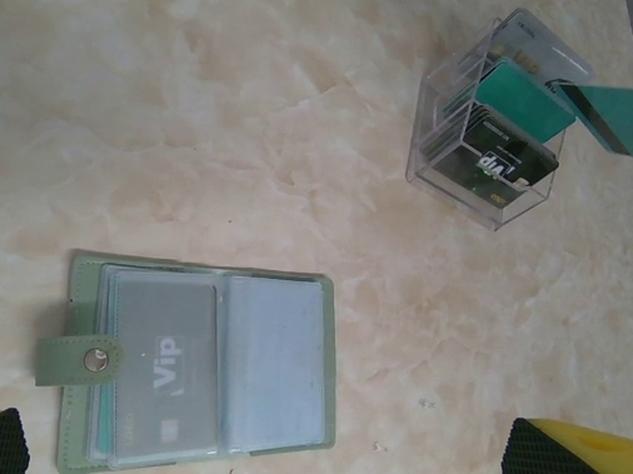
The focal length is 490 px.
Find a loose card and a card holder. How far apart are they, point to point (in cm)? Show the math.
Loose card: pixel (609, 119), depth ≈ 30.1 cm
Card holder: pixel (198, 363), depth ≈ 26.5 cm
Offset across the image ≈ 28.8 cm
Depth offset = 30.1 − 26.5 = 3.6 cm
Straight-line distance = √(offset across the image² + depth offset²) = √(28.8² + 3.6²) = 29.0 cm
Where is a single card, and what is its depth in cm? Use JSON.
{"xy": [164, 375], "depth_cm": 25.5}
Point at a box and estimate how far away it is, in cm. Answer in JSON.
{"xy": [427, 156], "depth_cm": 36.7}
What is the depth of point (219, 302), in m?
0.277
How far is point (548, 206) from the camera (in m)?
0.459
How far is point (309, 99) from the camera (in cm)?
33.7
